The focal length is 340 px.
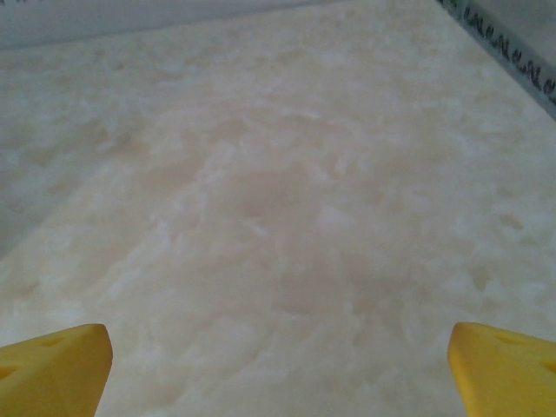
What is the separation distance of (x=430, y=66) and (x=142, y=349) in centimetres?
33.3

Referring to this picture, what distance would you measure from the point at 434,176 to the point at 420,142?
0.036 m

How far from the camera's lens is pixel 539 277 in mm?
187

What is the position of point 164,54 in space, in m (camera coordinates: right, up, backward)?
(-0.126, 0.175, -0.377)

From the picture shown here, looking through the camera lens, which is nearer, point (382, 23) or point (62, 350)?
point (62, 350)

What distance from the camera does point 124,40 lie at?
405 mm

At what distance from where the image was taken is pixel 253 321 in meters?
0.186

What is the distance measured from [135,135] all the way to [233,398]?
227 mm

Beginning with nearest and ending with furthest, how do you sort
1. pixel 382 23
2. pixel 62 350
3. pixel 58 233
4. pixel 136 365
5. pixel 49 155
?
1. pixel 62 350
2. pixel 136 365
3. pixel 58 233
4. pixel 49 155
5. pixel 382 23

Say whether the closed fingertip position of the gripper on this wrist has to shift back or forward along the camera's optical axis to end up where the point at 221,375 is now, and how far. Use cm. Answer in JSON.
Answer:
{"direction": "forward", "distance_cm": 7.7}

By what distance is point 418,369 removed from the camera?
0.539 feet

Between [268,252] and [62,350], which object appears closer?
[62,350]

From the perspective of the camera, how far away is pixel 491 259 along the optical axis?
0.196 meters

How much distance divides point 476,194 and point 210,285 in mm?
182

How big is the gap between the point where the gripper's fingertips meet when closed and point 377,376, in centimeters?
9.6

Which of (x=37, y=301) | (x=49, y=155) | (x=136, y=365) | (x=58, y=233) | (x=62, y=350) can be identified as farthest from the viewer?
(x=49, y=155)

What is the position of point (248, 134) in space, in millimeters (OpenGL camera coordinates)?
(-24, 64, -282)

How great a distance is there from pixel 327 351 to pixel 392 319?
0.039 metres

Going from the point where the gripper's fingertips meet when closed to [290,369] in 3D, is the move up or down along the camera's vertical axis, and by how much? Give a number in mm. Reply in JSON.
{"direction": "down", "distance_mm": 43}

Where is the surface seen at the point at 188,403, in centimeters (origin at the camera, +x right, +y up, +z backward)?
(-4.4, -9.3, -16.4)

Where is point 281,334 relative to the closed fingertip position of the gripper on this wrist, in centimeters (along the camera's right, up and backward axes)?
(0.1, -3.0, -8.7)

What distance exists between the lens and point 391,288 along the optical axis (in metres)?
0.191

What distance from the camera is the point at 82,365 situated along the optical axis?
0.082 meters

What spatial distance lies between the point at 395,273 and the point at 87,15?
19.37 inches

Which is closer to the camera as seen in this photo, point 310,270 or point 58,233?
point 310,270

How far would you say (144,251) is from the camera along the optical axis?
220mm

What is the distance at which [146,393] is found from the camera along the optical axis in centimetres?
16.8
